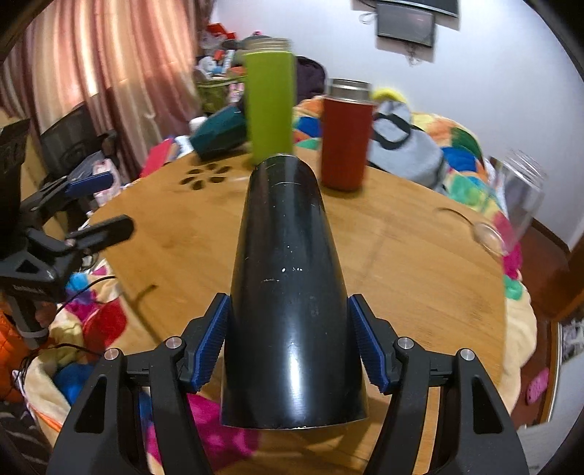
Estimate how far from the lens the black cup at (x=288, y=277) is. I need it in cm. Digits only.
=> 10.1
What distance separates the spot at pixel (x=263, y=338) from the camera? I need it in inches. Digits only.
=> 3.3
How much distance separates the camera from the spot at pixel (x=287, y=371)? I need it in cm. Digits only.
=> 7.3
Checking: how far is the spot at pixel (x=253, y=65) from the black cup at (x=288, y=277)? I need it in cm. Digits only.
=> 25.3
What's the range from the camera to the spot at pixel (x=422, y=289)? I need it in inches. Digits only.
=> 6.3
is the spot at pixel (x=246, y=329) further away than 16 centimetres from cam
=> Nope
